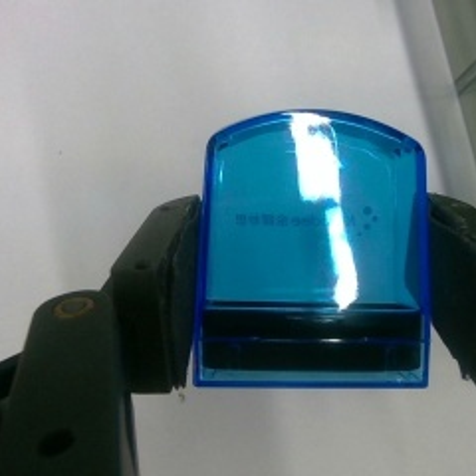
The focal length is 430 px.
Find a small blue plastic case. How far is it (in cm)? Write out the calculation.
Pixel: (314, 296)
Edge pixels: (311, 384), (314, 111)
Size in pixels = sqrt((314 - 311)**2 + (384 - 111)**2) = 273 px
Real size ~ 5.4 cm
Depth = focal length * real size / size in pixels = 430 * 5.4 / 273 = 8.5 cm
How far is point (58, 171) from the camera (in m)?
0.16
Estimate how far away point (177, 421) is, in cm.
15.6
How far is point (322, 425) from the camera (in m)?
0.15
